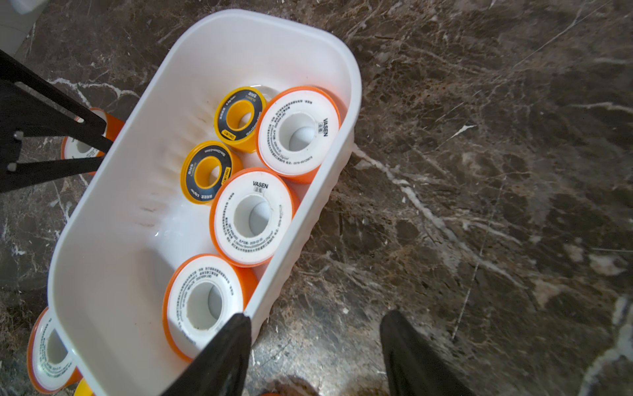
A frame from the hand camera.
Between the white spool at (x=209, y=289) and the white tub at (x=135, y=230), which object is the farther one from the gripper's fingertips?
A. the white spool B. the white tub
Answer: B. the white tub
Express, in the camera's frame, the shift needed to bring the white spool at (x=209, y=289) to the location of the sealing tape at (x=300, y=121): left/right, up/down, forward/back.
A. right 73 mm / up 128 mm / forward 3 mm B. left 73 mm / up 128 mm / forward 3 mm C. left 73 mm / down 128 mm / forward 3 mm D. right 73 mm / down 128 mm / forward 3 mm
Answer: A. right 73 mm / up 128 mm / forward 3 mm
